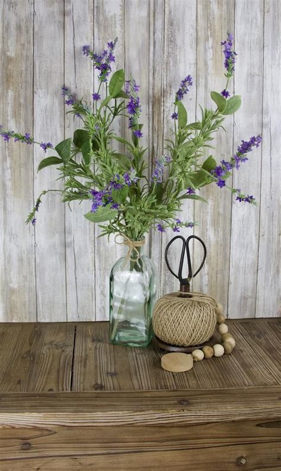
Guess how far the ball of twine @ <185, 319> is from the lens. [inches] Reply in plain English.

The estimated depth of the ball of twine @ <185, 319> from the camera is 51.6 inches.

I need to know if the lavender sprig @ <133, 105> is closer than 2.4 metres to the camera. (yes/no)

Yes

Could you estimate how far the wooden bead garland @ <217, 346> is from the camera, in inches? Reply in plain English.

Relative to the camera, the wooden bead garland @ <217, 346> sits at a depth of 52.4 inches.

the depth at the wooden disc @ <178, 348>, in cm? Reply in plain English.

Looking through the camera, the wooden disc @ <178, 348> is about 132.8 centimetres away.

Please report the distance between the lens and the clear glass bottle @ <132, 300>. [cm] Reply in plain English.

Along the camera's viewing axis, the clear glass bottle @ <132, 300> is 137.5 centimetres out.

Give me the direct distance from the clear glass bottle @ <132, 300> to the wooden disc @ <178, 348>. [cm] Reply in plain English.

The distance separating the clear glass bottle @ <132, 300> and the wooden disc @ <178, 348> is roughly 12.0 centimetres.

